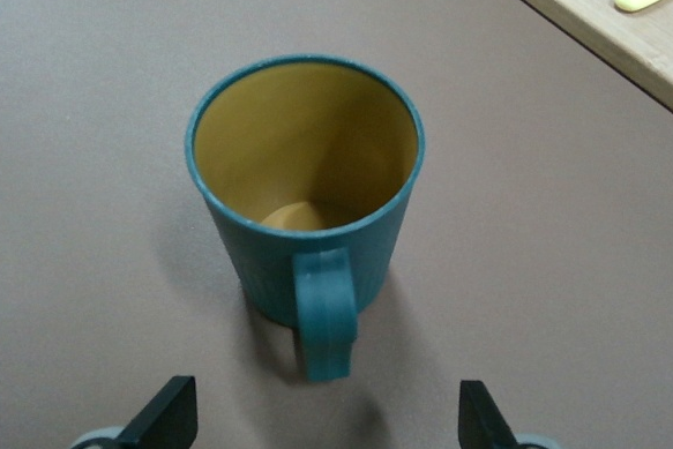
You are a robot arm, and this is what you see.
Q: lateral offset of the cup from the end effector's fingertips.
Answer: Left by 1.4 centimeters.
fingertips to the handle at [323, 281] under 8 centimeters?
(a) Yes (b) No
Answer: a
Project the fingertip-to-cup vector onto the approach axis: how long is it?
(a) 7.7 centimeters (b) 10.8 centimeters (c) 5.4 centimeters
Answer: c
